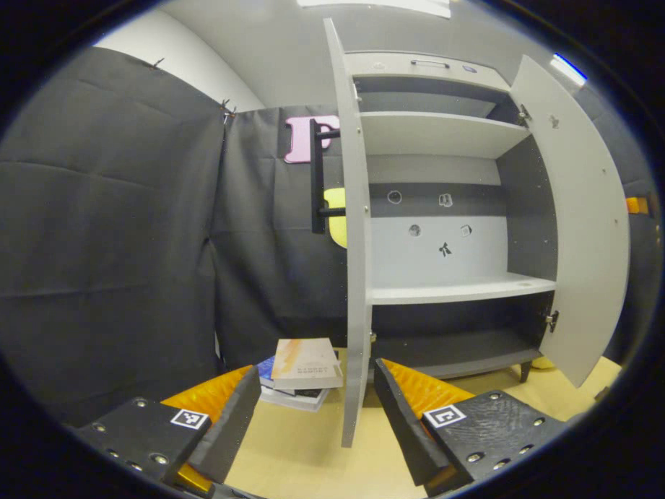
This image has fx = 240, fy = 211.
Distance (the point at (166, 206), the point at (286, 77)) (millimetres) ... 2380
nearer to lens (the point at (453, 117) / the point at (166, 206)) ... point at (453, 117)
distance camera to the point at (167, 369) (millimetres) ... 592
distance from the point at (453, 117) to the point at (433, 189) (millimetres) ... 292
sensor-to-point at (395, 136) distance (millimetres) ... 573
